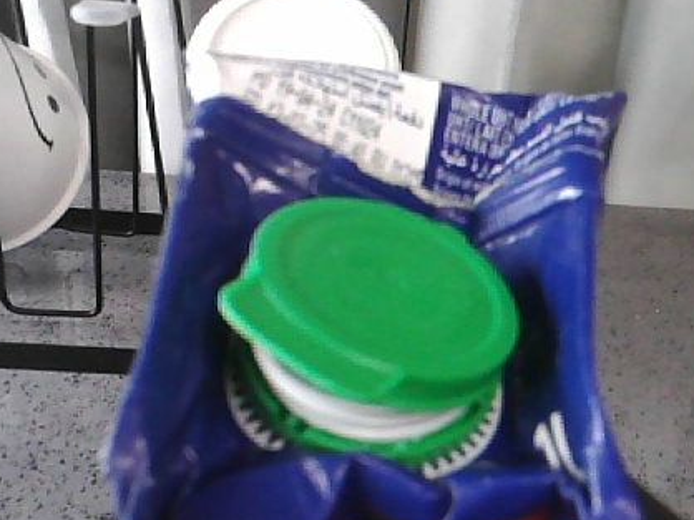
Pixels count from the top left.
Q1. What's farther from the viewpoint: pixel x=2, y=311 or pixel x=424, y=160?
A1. That's pixel x=2, y=311.

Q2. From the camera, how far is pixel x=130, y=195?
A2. It's 51.6 centimeters away.

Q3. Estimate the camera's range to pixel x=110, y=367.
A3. It's roughly 37.1 centimeters from the lens.

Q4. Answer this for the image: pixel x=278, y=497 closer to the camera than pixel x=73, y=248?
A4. yes

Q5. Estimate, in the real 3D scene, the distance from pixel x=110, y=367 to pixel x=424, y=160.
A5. Roughly 30.1 centimeters in a straight line.

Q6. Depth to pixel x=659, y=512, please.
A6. Somewhere near 8.5 centimeters.

